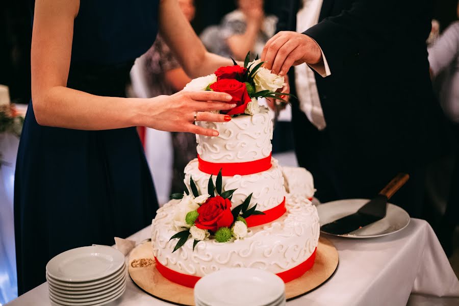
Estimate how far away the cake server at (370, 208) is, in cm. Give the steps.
Opposite edges: (324, 232), (409, 176)
Physical span ~ 45.2 cm
Span in the image = sqrt((409 - 324)**2 + (232 - 176)**2) = 102 px
Focal length ~ 430 px
Distance from the camera = focal length * physical span / span in the image = 430 * 45.2 / 102 = 190.5 cm
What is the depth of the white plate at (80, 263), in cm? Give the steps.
Opposite edges: (46, 270), (124, 257)
Physical span ~ 25.4 cm
Span in the image = sqrt((124 - 46)**2 + (270 - 257)**2) = 79 px
Distance from the camera = focal length * physical span / span in the image = 430 * 25.4 / 79 = 138.3 cm
